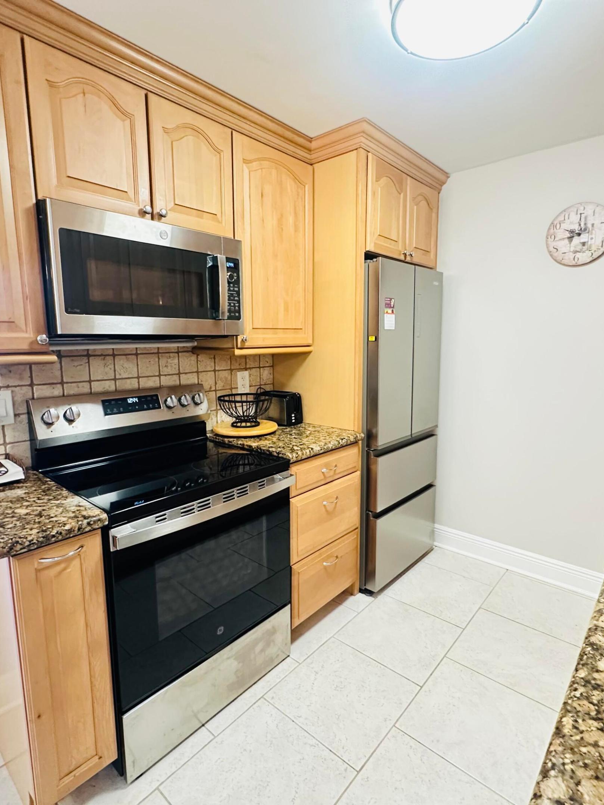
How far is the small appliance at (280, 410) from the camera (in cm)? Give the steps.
Edge pixels: (262, 416), (303, 416)
Real size: about 23.7 cm
Size in pixels = 303 - 262 = 41 px
Focal length: about 430 px
Distance = focal length * real size / size in pixels = 430 * 23.7 / 41 = 248.6 cm
